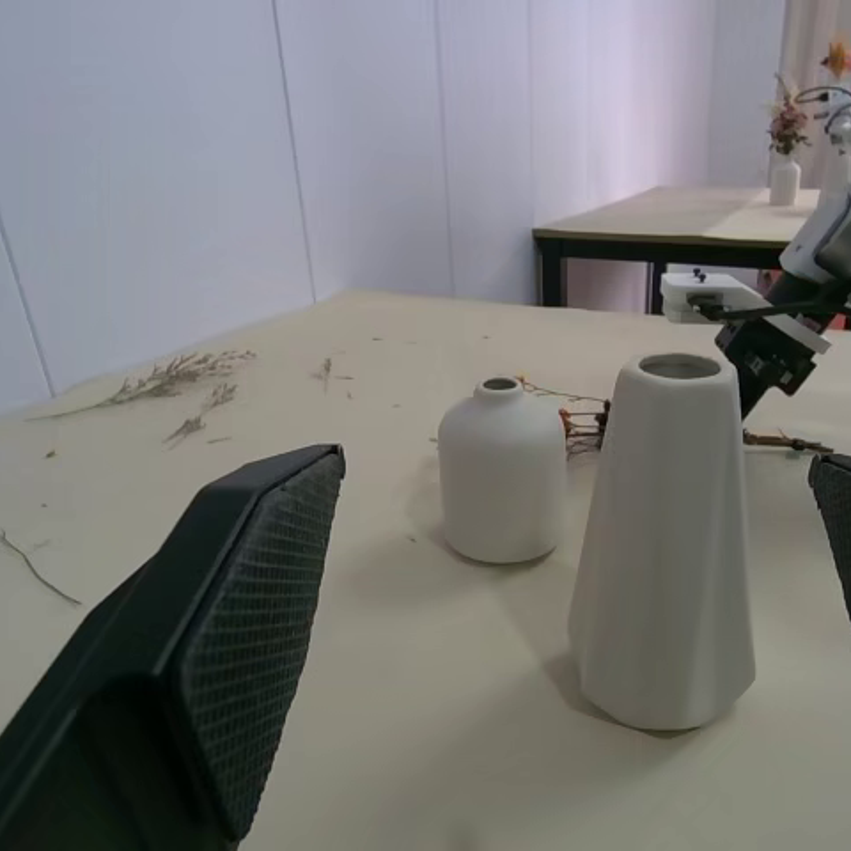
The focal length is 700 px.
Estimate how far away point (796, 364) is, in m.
0.43
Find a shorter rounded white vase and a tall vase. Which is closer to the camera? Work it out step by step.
Shorter rounded white vase: pixel (504, 435), depth ≈ 35.6 cm
Tall vase: pixel (658, 612), depth ≈ 25.1 cm
Compare the depths: 25.1 < 35.6
Answer: tall vase
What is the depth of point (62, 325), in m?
0.70
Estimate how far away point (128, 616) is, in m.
0.06
